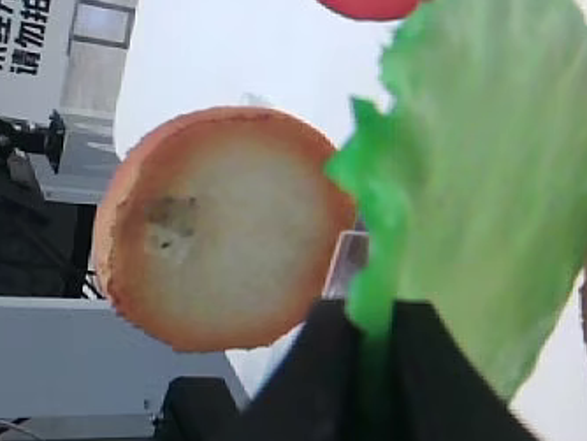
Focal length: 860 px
- Please give distance of pixel (130, 90) from pixel (39, 171). [mm] Leave out the unit.
= 605
- Need depth of pixel (39, 171) from the camera. [mm] Leave out the unit.
= 1239
- Where along the depth axis is pixel (229, 41), counting from the camera? [mm] Leave out the unit.
= 503
- Is the separation between pixel (83, 164) and the camera under 2000 mm?
= Yes
- Give me the range from the camera to pixel (241, 2). [mm] Leave out the unit.
= 491
- Pixel (333, 194) closer than pixel (406, 232)?
= No
